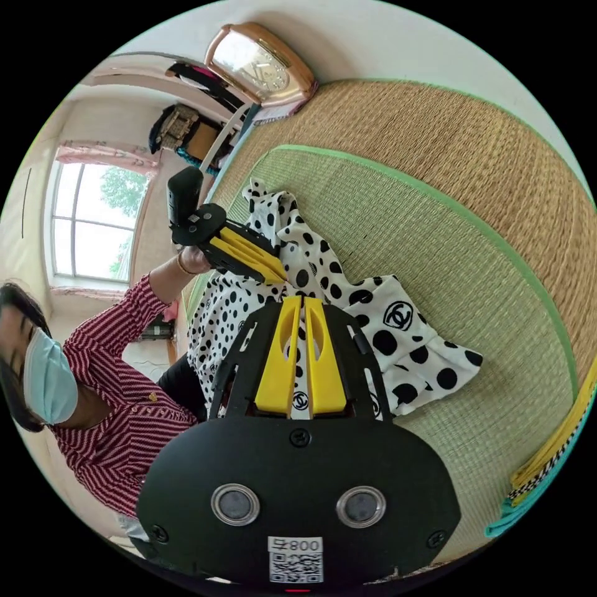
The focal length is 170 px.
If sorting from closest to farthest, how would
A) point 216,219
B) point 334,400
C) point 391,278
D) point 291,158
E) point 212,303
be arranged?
1. point 334,400
2. point 391,278
3. point 216,219
4. point 291,158
5. point 212,303

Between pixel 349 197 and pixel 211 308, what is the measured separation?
18.40 inches

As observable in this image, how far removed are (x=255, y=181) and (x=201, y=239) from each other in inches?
8.18

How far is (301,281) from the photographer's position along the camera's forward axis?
0.27 metres

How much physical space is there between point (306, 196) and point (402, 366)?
0.30m

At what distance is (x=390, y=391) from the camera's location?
16.6cm

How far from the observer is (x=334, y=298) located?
22.5 cm

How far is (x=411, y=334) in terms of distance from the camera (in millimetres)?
153

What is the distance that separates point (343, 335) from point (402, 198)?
20.2 centimetres

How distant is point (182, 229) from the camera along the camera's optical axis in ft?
0.64

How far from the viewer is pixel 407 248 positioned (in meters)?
0.17

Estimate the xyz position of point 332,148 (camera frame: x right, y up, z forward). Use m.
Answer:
(0.061, 0.287, 0.246)

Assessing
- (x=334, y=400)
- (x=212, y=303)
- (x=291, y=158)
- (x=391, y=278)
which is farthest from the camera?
(x=212, y=303)

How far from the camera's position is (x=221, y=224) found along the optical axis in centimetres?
21.0

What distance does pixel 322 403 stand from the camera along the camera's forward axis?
0.06 m

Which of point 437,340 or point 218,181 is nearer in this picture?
point 437,340

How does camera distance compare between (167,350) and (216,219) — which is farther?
(167,350)

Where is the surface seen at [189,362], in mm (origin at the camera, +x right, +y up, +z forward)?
(-420, -224, 569)

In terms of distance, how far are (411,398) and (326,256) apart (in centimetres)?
20.8

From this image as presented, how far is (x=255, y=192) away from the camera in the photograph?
31.6cm

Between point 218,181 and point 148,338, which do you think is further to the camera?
point 148,338

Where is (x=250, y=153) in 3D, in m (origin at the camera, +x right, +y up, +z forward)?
(-0.171, 0.517, 0.459)

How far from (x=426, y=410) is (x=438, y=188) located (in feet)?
0.88
